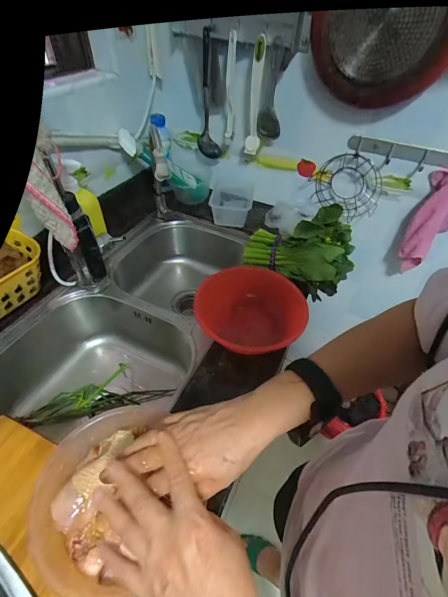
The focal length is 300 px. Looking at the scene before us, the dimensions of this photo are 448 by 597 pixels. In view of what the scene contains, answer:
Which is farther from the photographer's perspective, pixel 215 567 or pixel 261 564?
pixel 261 564

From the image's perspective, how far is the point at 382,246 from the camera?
0.969 m

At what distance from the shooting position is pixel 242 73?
721 mm

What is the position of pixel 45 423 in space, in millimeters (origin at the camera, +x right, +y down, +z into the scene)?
(-397, 277, 660)

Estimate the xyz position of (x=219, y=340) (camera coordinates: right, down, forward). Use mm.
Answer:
(-7, 70, 496)

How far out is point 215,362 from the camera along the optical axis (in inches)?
21.09

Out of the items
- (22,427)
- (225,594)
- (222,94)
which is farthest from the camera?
(222,94)

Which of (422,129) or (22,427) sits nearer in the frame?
(22,427)

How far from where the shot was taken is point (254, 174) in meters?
0.996

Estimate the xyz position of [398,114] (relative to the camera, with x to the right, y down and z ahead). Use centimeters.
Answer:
(42.6, -44.7, 72.5)

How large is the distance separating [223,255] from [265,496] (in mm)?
879

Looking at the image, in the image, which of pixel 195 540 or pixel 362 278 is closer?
pixel 195 540

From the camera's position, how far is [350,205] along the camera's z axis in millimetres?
898

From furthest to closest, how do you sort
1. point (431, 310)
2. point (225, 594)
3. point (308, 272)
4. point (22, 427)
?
point (308, 272) → point (22, 427) → point (431, 310) → point (225, 594)

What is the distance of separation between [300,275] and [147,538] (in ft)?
1.734

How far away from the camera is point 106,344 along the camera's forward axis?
2.512 feet

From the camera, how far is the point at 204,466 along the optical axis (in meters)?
0.276

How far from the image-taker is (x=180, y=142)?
3.296ft

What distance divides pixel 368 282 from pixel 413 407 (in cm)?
98.8

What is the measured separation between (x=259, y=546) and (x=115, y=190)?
1263 millimetres

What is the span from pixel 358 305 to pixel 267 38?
0.884m

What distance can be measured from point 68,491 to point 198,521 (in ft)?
0.633

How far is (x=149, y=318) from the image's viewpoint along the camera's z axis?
688 millimetres
